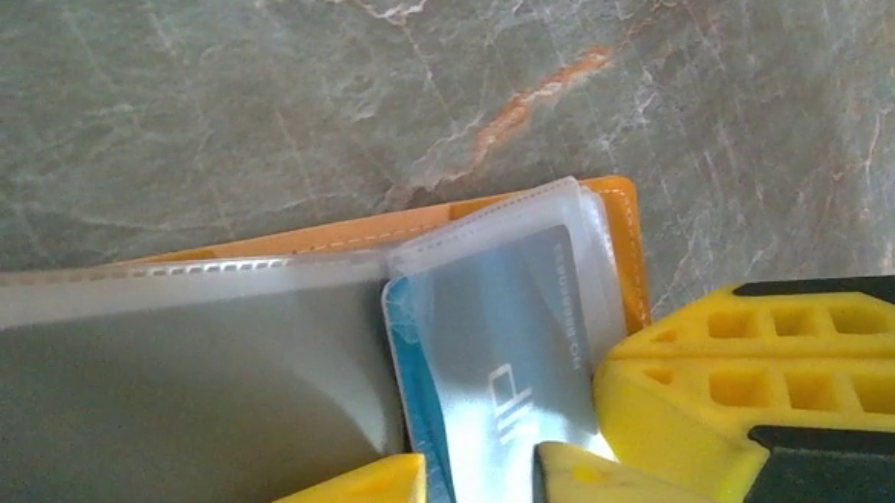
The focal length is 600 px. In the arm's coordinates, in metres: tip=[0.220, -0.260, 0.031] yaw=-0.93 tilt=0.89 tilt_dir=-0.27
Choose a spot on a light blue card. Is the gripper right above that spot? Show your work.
Light blue card: at (505, 375)
Going straight down, the gripper lands at: (446, 461)
Error right in the image ≈ 0.015 m
Error up in the image ≈ 0.013 m
Image right, in the arm's axes = (cos(yaw), sin(yaw)) = (cos(-0.93), sin(-0.93)) = (0.598, -0.802)
Image up, in the arm's axes = (-sin(yaw), cos(yaw)) = (0.802, 0.598)
Move = error right × image right + error up × image up = 0.015 × (0.598, -0.802) + 0.013 × (0.802, 0.598) = (0.019, -0.004) m
New position = tip + move = (0.220, -0.260) + (0.019, -0.004) = (0.239, -0.264) m
Distance to move = √(0.019² + (-0.004)²) = 0.019 m
Lined up (within 0.02 m)? 0.019 < 0.02, so yes
